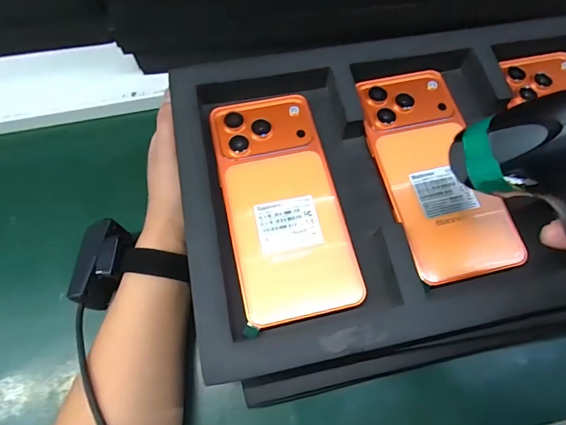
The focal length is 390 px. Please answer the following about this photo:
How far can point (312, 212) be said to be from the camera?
0.264 m

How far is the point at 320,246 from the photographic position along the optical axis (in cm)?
25.6

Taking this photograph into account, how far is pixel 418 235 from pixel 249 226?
114mm

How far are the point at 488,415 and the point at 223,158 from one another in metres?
0.317

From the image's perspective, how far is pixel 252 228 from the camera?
258 millimetres

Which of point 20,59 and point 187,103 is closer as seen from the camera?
point 187,103

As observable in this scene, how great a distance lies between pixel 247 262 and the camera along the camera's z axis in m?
0.249

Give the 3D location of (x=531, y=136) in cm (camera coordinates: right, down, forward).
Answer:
(11.4, -3.5, 17.8)

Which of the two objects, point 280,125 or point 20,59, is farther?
point 20,59

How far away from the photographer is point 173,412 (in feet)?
0.946

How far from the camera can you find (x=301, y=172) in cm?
27.8

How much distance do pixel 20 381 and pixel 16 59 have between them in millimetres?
368

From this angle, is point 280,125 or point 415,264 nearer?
point 415,264

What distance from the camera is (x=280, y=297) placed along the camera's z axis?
0.802ft

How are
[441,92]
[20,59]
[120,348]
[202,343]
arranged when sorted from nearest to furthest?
[202,343]
[120,348]
[441,92]
[20,59]

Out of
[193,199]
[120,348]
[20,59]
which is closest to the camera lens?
[193,199]

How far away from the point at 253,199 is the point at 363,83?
12.9cm

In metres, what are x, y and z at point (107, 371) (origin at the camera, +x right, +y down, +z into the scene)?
(-0.121, 0.110, 0.269)

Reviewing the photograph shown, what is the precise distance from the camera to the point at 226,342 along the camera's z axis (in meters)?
0.219

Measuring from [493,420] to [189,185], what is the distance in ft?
1.070

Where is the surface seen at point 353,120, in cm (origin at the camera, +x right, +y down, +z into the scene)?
(5.1, -6.6, 28.1)

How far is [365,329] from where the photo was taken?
8.82 inches
